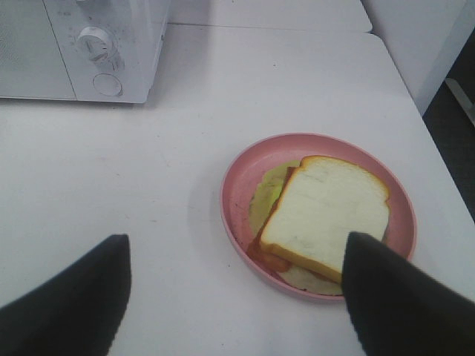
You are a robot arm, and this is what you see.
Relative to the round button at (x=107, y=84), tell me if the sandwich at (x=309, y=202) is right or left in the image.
right
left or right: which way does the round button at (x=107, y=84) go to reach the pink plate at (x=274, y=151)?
right
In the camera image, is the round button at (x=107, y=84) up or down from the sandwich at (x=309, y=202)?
up
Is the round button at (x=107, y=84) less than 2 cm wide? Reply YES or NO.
NO
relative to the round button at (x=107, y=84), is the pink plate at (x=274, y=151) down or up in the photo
down
